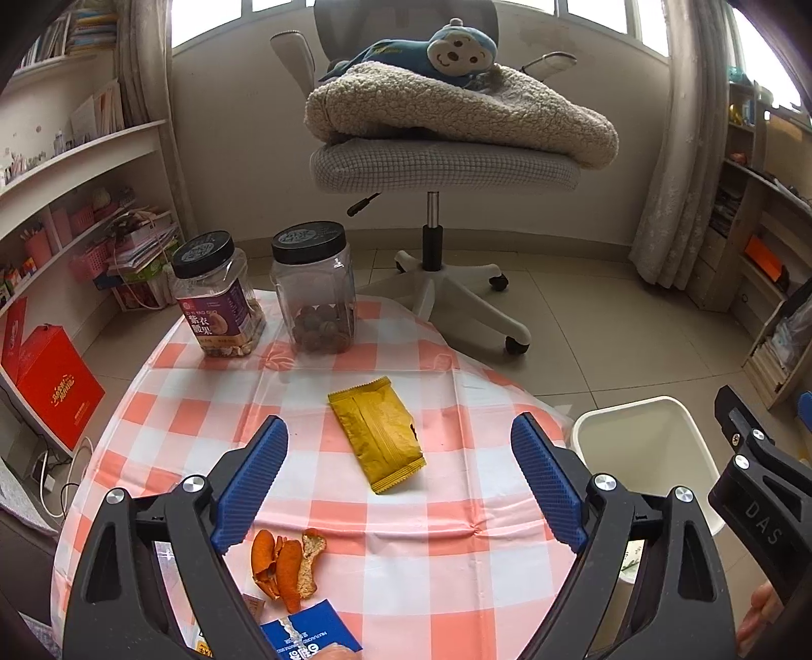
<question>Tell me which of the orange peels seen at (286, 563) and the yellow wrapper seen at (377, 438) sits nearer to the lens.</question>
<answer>the orange peels</answer>
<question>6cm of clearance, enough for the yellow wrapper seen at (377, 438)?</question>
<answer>nope</answer>
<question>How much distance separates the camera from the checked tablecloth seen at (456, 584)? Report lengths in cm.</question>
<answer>about 20.2cm</answer>
